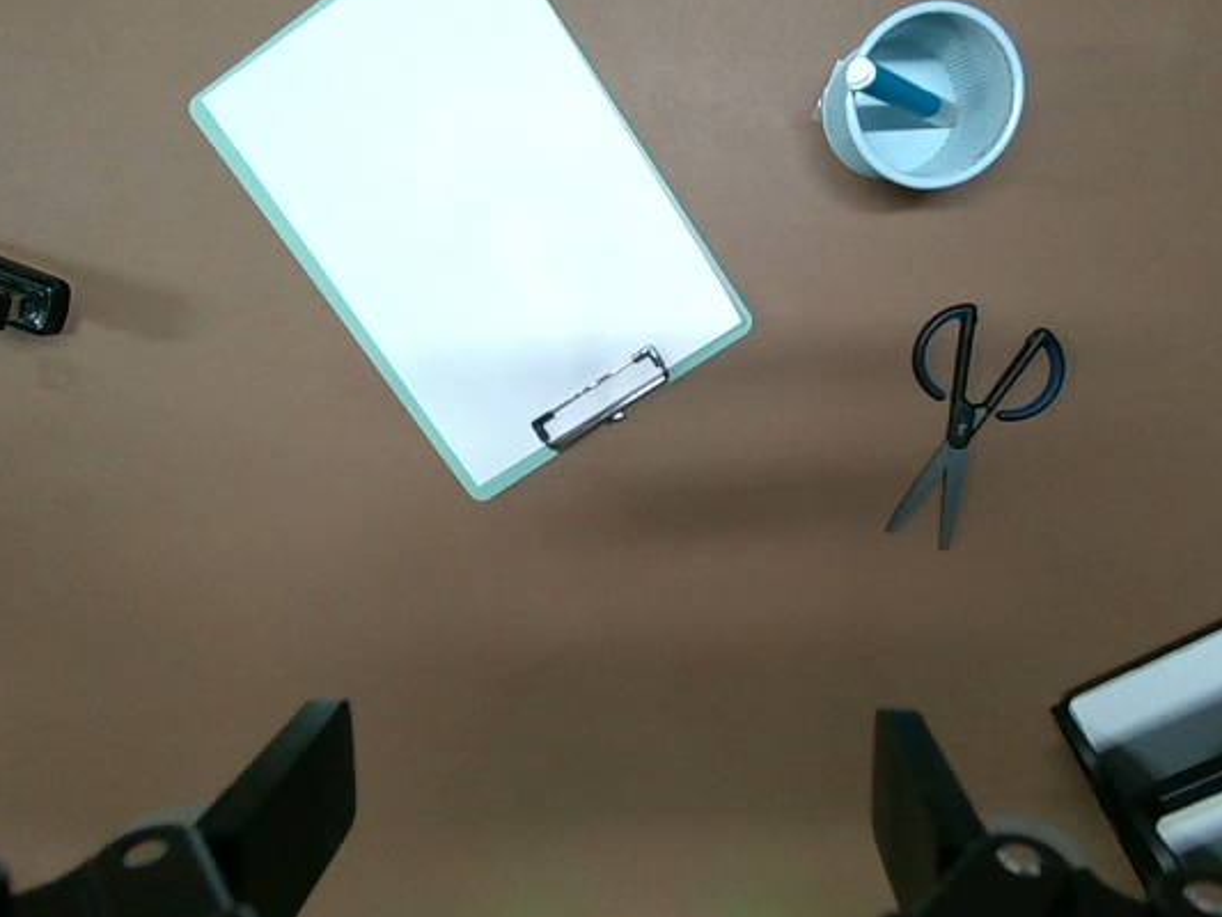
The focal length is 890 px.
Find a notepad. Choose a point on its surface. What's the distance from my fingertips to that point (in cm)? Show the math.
Where the fingertips would meet: at (621, 730), depth: about 16.4 cm
Notepad: at (423, 134), depth: about 54.4 cm
Ahead = object depth - fingertip depth = 54.4 - 16.4 = 38.0 cm
Right of the fingertips: about -14.7 cm
Down from the fingertips: about -22.8 cm
Distance = sqrt(ahead^2 + right^2 + down^2) = sqrt(38.0^2 + (-14.7)^2 + (-22.8)^2) = 46.7 cm
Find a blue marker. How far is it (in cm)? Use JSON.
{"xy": [874, 81], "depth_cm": 44.7}
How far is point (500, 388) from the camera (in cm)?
57.9
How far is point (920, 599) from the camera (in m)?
0.607
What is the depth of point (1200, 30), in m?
0.521
